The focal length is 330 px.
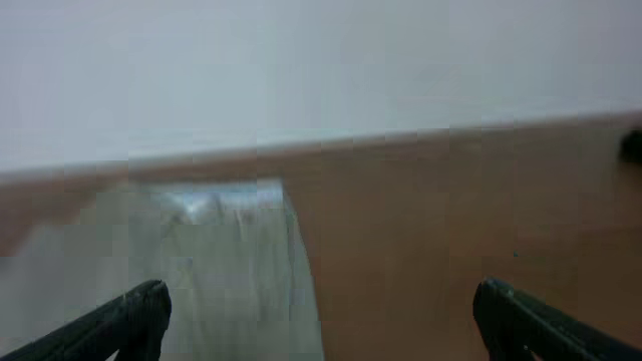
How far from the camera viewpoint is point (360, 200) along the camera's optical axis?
46.8cm

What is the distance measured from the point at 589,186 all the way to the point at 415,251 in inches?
13.24

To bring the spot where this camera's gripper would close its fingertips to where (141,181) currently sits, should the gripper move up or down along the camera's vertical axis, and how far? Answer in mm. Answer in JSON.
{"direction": "up", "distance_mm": 34}

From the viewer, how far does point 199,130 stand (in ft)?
1.90

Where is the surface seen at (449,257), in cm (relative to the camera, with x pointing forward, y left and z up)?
(36.4, -14.2, -8.5)

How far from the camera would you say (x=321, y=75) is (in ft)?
1.92

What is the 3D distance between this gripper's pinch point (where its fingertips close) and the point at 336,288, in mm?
242

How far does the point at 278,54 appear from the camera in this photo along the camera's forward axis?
55.2 cm

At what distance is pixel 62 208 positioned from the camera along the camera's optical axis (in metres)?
0.46

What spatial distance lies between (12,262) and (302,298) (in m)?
0.25

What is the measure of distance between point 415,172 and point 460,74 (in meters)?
0.26

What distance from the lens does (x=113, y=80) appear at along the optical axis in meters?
0.51

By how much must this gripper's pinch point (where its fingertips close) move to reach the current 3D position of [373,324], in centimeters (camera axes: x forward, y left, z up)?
(19.4, -4.6, -9.4)

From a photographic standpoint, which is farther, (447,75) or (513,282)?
(447,75)

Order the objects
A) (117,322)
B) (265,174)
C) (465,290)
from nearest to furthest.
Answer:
(117,322) < (465,290) < (265,174)

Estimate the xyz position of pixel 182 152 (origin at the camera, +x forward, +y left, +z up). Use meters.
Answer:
(0.591, 0.257, 0.051)

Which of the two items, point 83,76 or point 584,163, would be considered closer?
point 83,76

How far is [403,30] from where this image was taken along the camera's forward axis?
0.58 meters

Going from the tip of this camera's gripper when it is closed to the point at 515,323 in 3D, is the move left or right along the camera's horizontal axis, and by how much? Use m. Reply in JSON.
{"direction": "right", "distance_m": 0.047}

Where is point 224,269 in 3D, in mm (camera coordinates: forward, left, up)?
(303, 93, -82)

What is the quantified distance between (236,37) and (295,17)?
0.334 ft

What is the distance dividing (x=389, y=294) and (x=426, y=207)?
6.73 inches

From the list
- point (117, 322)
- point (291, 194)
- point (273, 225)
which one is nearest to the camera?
point (117, 322)

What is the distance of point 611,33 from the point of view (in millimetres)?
679

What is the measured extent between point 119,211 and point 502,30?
0.71 meters

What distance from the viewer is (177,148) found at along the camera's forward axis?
58.6cm
